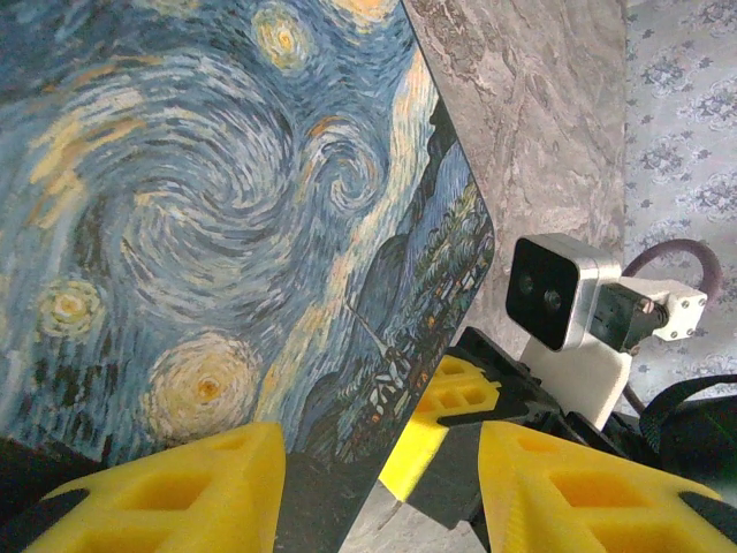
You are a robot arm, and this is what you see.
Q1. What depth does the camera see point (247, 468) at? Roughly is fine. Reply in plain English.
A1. Around 71 mm.

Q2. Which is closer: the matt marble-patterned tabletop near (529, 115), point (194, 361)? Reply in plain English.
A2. Should be point (194, 361).

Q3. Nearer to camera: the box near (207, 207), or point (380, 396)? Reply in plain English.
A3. The box near (207, 207) is the nearer one.

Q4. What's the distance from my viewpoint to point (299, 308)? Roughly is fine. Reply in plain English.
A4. It's 105 mm away.

